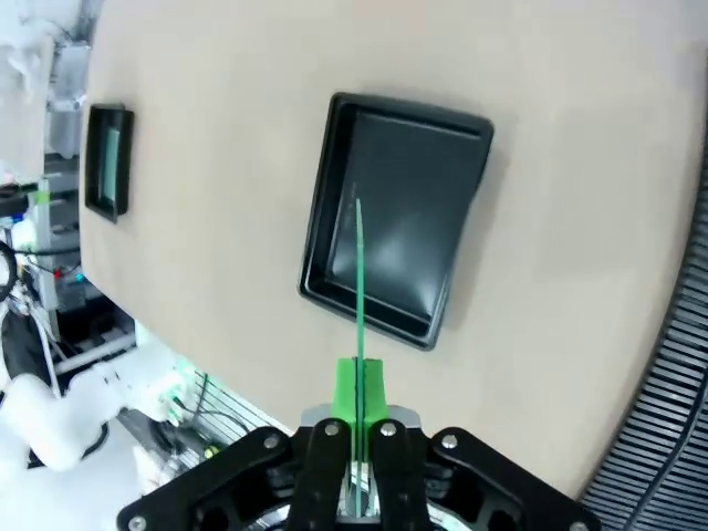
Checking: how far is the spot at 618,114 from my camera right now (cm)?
Somewhere near 22.8 cm.

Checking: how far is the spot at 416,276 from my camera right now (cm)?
Somewhere near 34.0 cm.

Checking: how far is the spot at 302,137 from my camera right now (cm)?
Somewhere near 37.1 cm.

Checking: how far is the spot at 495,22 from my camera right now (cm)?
Somewhere near 25.6 cm.

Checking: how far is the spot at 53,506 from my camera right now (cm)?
Somewhere near 151.8 cm.

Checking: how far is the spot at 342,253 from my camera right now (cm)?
Somewhere near 37.4 cm.

